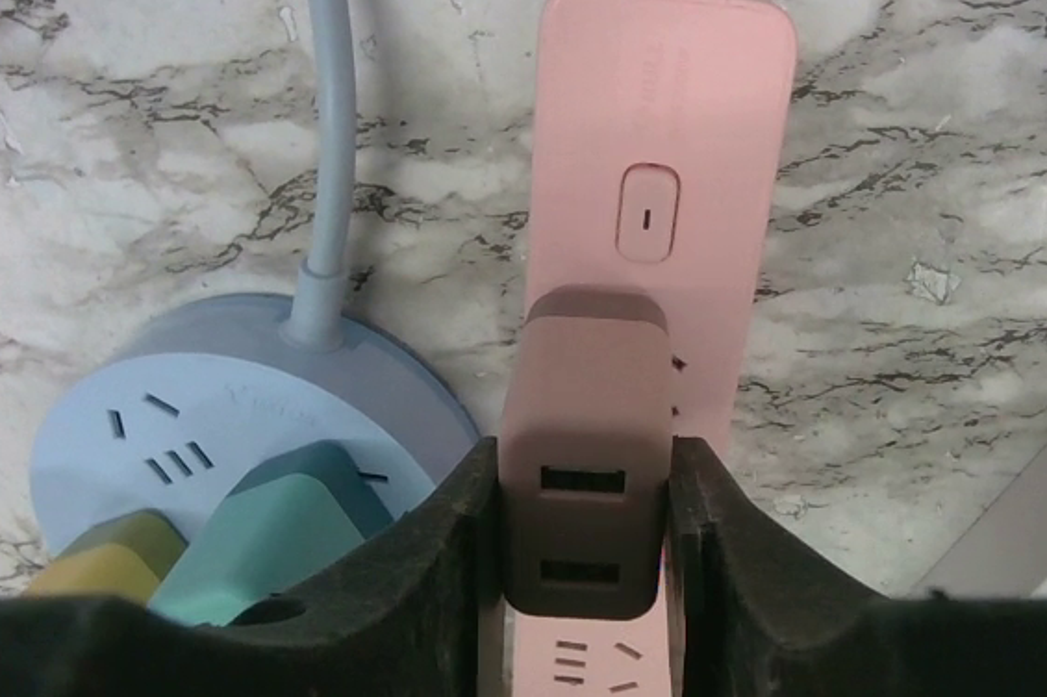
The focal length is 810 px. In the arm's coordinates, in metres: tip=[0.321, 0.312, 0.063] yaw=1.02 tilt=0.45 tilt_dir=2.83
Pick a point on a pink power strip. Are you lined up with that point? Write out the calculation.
Pink power strip: pixel (666, 56)
Where the gripper would land: (593, 452)
Offset right in the picture ~ 0.011 m
Offset up in the picture ~ 0.068 m
Picture right, in the arm's axes = (cos(yaw), sin(yaw)) = (cos(1.02), sin(1.02)) = (0.523, 0.852)
Picture up, in the arm's axes = (-sin(yaw), cos(yaw)) = (-0.852, 0.523)
Move = offset right * picture right + offset up * picture up = 0.011 * (0.523, 0.852) + 0.068 * (-0.852, 0.523) = (-0.052, 0.045) m
Target = tip + move = (0.321, 0.312) + (-0.052, 0.045) = (0.269, 0.357) m
Distance to move = sqrt((-0.052)**2 + 0.045**2) = 0.069 m
Lined up (within 0.02 m)? 0.069 >= 0.02, so no
